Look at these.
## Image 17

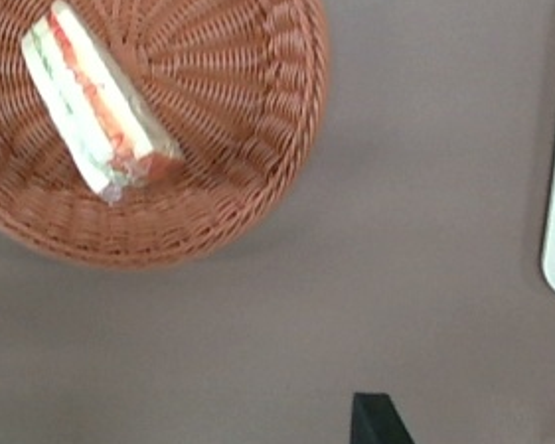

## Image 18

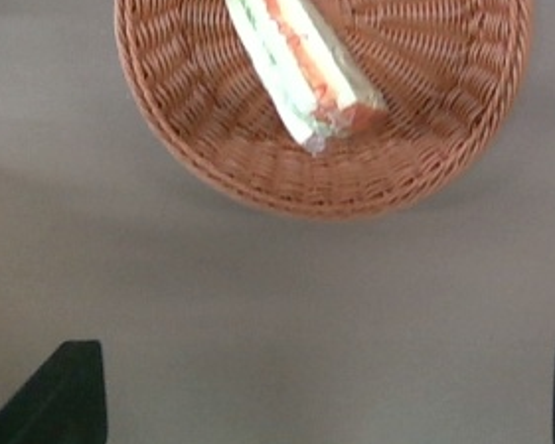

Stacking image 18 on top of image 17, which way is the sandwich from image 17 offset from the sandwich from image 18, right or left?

left

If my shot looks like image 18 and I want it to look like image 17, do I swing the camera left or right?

right

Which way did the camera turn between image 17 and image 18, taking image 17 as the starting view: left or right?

left

